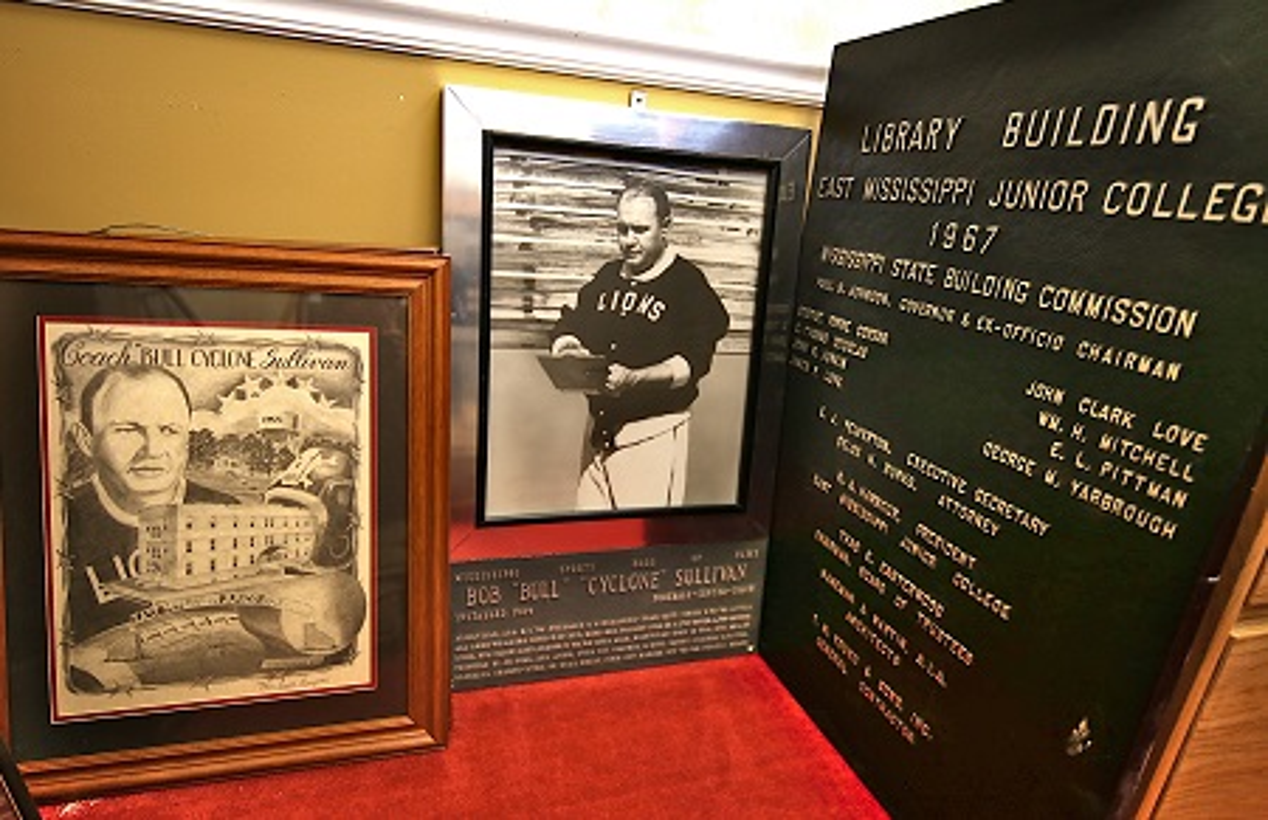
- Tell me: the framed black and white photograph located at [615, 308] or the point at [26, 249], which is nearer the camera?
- The point at [26, 249]
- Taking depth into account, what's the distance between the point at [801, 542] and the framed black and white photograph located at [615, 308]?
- 10.8 inches
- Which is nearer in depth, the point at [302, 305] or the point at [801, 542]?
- The point at [302, 305]
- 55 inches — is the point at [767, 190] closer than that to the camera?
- Yep
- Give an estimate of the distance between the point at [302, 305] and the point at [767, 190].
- 15.7 inches
